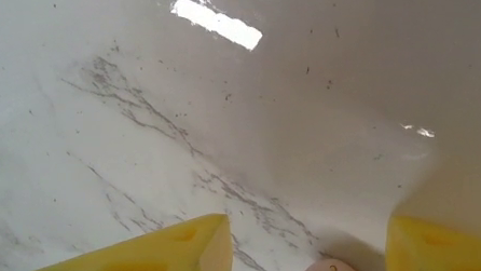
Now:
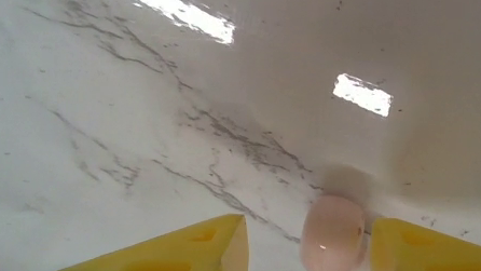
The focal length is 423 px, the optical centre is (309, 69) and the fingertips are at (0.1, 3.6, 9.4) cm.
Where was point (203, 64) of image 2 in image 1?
[211, 132]
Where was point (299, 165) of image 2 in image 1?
[306, 232]
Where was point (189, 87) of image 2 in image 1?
[200, 153]
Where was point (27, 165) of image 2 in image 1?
[71, 212]
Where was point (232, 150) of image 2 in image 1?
[243, 212]
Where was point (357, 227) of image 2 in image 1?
out of view
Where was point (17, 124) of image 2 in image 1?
[62, 176]
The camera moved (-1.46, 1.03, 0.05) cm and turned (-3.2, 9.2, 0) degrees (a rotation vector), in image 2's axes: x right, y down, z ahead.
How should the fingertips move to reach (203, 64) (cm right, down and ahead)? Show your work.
In image 1: (211, 132)
Lens distortion: small
Without the rotation = (211, 132) rotated by (3.2, -9.2, 0) degrees = (137, 111)
Disparity in x = 137 - 203 = -66 px
Pixels from centre = 137 - 309 = -172 px
Depth = (focal length * move right - pixels from centre * move ahead) / disparity = (423 * (-1.46) - (-172) * 0.05) / (-66) = (-617.58 - (-8.6)) / (-66) = -608.98 / (-66) = 9.2 cm
Right of the camera = (x - centre x) * depth / focal length = (203 - 309) * 9.2 / 423 = -2.3 cm
Down from the camera = (y - centre y) * depth / focal length = (64 - 69) * 9.2 / 423 = -0.1 cm
From the fingertips = (right, down, depth) - fingertips = (-2.3, -0.1, 9.2) - (0.1, 3.6, 9.4) = (-2.4, -3.7, -0.2) cm
Would closing now pinch that exact spot? no
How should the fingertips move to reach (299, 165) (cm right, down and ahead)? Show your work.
In image 1: (306, 232)
Lens distortion: small
Without the rotation = (306, 232) rotated by (3.2, -9.2, 0) degrees = (238, 207)
Disparity in x = 238 - 299 = -61 px
Pixels from centre = 238 - 309 = -71 px
Depth = (focal length * move right - pixels from centre * move ahead) / disparity = (423 * (-1.46) - (-71) * 0.05) / (-61) = (-617.58 - (-3.55)) / (-61) = -614.03 / (-61) = 10.1 cm
Right of the camera = (x - centre x) * depth / focal length = (299 - 309) * 10.1 / 423 = -0.2 cm
Down from the camera = (y - centre y) * depth / focal length = (165 - 69) * 10.1 / 423 = 2.3 cm
From the fingertips = (right, down, depth) - fingertips = (-0.2, 2.3, 10.1) - (0.1, 3.6, 9.4) = (-0.3, -1.3, 0.7) cm
Would closing now pinch that exact spot? maybe
